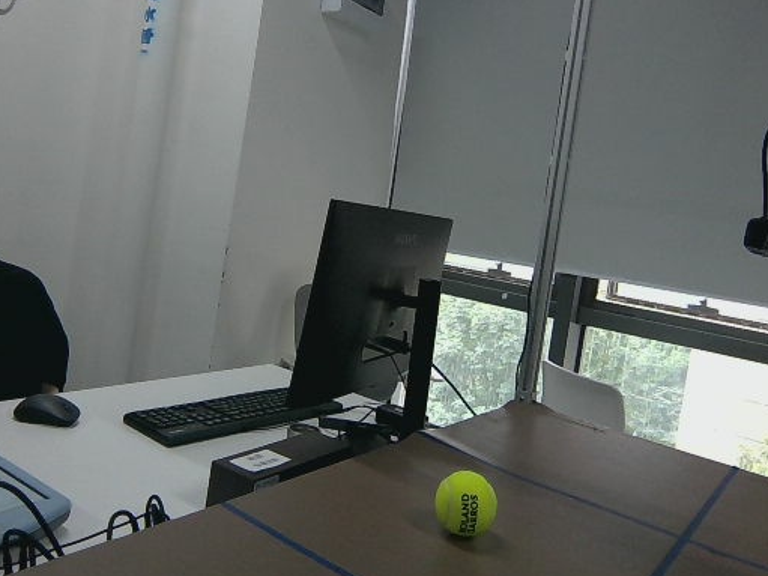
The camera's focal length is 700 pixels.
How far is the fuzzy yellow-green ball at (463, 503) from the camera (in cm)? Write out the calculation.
True span ≈ 6.8 cm
Edge pixels: (435, 503), (496, 503)
Span in the image = 496 - 435 = 61 px
Depth = focal length · true span / span in the image = 700 · 6.8 / 61 = 78.0 cm
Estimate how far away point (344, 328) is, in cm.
112.0
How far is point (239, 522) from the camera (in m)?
0.727
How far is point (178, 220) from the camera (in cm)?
253.1
